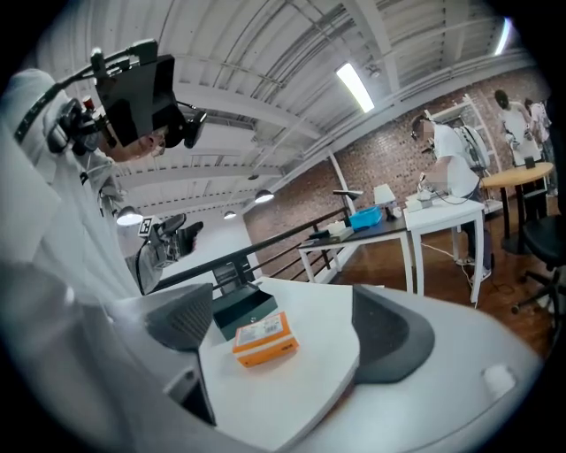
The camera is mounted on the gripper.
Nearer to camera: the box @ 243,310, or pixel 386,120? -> box @ 243,310
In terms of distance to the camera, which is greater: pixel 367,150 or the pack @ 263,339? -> pixel 367,150
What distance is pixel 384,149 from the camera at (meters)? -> 2.10
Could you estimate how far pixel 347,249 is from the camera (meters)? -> 2.50
